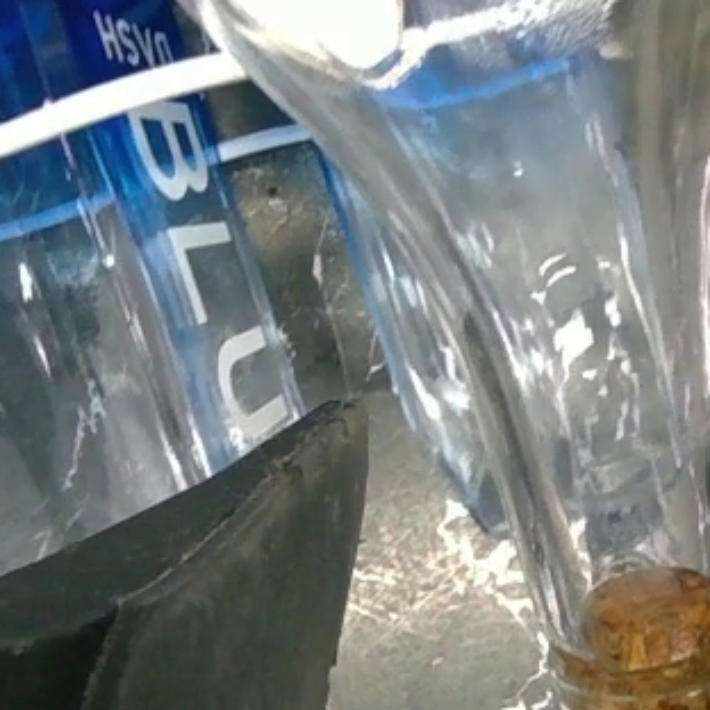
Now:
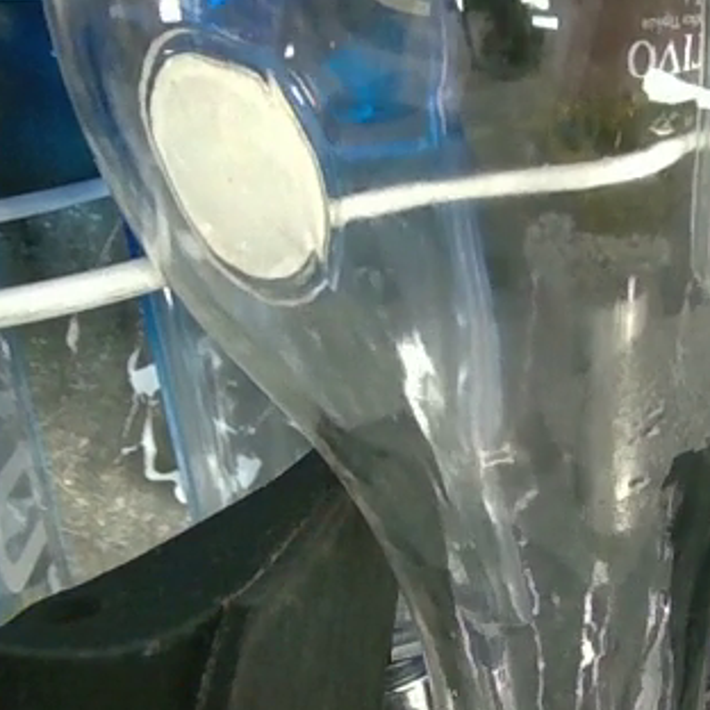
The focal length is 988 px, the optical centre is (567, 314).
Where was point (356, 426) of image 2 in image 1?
moved
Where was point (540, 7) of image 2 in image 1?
out of view
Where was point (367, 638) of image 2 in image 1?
on the gripper
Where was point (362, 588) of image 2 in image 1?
on the gripper
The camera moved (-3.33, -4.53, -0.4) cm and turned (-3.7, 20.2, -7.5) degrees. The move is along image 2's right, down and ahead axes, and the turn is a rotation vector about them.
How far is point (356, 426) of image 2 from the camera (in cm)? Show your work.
In image 1: it moved, so can't triangulate
Depth ≈ 10.7 cm
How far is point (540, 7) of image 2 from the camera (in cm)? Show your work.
In image 1: out of view, so can't triangulate
Depth ≈ 9.7 cm
